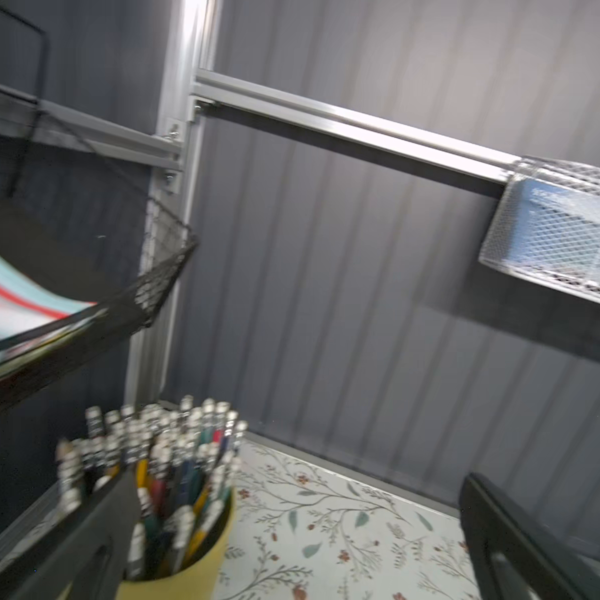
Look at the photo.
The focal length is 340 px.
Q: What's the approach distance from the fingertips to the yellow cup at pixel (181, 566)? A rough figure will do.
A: 5 cm
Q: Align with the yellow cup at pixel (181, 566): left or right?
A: left
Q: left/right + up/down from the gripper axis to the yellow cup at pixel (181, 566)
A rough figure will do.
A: left 7 cm; down 14 cm
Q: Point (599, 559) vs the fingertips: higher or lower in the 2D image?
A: lower
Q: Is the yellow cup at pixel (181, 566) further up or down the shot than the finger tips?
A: down
